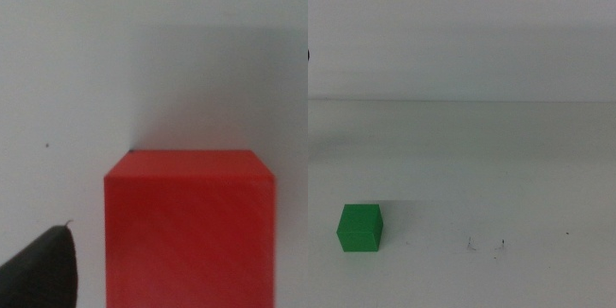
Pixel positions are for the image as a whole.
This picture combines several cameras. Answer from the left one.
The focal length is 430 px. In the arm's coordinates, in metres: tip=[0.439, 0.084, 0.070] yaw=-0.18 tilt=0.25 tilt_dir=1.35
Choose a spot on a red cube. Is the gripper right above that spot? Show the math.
Red cube: at (189, 235)
Spot straight below the gripper: (208, 241)
Error right in the picture ≈ -0.005 m
Error up in the picture ≈ 0.002 m
Picture right, in the arm's axes = (cos(yaw), sin(yaw)) = (cos(-0.18), sin(-0.18)) = (0.984, -0.179)
Picture up, in the arm's axes = (-sin(yaw), cos(yaw)) = (0.179, 0.984)
Move = error right * picture right + error up * picture up = -0.005 * (0.984, -0.179) + 0.002 * (0.179, 0.984) = (-0.005, 0.003) m
New position = tip + move = (0.439, 0.084) + (-0.005, 0.003) = (0.434, 0.087) m
Length of the move = sqrt((-0.005)^2 + 0.003^2) = 0.006 m
Lined up (within 0.02 m)? 0.006 < 0.02, so yes
